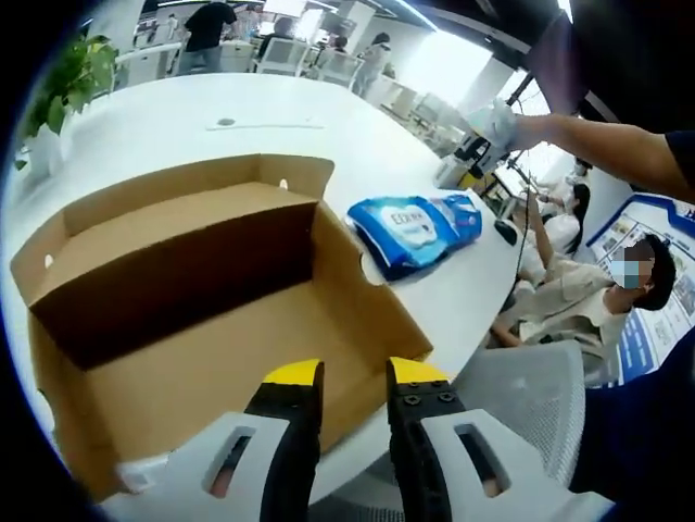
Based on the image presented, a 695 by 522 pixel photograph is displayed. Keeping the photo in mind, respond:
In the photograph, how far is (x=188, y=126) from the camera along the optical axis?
0.31m

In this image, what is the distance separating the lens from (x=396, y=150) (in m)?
0.60

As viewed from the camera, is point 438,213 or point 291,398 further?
point 438,213

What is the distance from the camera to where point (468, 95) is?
3.28 metres

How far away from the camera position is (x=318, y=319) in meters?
0.22

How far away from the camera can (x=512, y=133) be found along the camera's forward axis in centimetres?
25.9

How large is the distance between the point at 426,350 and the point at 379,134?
2.151ft

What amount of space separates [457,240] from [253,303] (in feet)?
1.11

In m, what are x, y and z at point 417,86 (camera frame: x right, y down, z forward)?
(1.246, -3.508, 3.575)

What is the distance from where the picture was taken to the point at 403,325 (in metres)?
0.16

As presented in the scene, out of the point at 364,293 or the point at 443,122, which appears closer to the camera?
the point at 364,293

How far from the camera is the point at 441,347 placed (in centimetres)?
26.3

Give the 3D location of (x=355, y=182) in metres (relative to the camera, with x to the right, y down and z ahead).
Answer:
(-0.001, -0.139, 0.399)

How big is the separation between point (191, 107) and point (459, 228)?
0.68 m

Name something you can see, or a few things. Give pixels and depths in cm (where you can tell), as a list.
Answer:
- white table (163, 120)
- seated person (608, 295)
- open brown cardboard shoe box (218, 326): 17.3 cm
- grey chair (520, 380): 19.2 cm
- potted plant (72, 82)

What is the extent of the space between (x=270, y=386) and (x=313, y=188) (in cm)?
17.2

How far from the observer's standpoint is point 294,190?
0.22 metres
